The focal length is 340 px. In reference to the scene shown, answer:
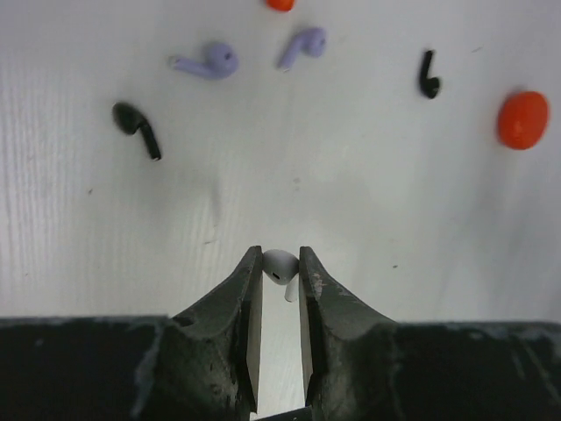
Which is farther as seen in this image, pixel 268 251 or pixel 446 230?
pixel 446 230

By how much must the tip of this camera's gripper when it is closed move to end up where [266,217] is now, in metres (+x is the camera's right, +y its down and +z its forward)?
(-0.010, -0.015, 0.068)

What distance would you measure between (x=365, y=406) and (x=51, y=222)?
0.584 ft

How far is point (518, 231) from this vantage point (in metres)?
0.355

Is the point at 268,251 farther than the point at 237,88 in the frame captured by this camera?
No

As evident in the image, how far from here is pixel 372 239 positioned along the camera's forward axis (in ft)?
0.869

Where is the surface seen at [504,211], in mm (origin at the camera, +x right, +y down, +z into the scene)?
(215, 2, 334)

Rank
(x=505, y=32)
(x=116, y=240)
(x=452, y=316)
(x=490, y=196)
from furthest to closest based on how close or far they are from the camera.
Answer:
(x=452, y=316)
(x=490, y=196)
(x=505, y=32)
(x=116, y=240)

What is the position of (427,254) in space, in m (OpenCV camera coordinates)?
(0.124, 0.040, 0.300)

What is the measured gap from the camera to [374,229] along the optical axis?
0.863 feet

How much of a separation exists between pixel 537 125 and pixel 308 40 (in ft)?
0.733

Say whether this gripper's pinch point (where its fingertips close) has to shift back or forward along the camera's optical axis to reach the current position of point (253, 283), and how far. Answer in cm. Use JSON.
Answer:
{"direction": "back", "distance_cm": 4.5}

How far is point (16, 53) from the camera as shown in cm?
14.2

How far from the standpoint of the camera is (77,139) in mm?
161

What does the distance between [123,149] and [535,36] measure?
13.09 inches

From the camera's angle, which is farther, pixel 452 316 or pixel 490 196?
pixel 452 316

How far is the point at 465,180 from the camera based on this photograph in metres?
0.295

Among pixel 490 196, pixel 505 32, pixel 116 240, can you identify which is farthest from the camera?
pixel 490 196

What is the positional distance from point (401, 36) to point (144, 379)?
0.251 metres

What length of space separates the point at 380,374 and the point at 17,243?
18.8 cm

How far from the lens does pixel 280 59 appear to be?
193 mm

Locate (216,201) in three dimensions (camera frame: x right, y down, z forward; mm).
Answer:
(-40, -5, 200)

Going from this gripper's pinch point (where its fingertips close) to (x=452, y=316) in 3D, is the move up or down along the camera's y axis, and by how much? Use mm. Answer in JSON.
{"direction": "down", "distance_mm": 89}

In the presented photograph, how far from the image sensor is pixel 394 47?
8.86 inches

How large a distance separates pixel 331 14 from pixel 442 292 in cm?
26.2

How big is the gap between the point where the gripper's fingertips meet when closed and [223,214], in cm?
6.7

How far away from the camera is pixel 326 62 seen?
206 mm
